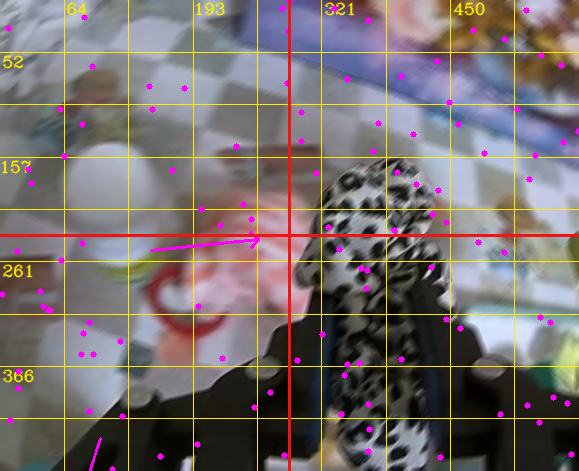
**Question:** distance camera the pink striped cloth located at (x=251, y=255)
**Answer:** 25.5 centimeters

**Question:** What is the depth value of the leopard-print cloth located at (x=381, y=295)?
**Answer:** 10.7 centimeters

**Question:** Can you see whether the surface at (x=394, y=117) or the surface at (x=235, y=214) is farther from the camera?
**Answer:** the surface at (x=394, y=117)

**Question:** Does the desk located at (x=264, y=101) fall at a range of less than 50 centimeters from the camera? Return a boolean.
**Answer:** true

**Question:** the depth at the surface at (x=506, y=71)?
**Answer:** 36.2 centimeters

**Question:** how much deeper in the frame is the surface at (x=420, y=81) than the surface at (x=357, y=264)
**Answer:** 28.2 centimeters

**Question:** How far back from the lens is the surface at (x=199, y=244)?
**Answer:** 28.2 centimeters

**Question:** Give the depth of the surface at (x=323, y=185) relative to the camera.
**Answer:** 34.7 centimeters

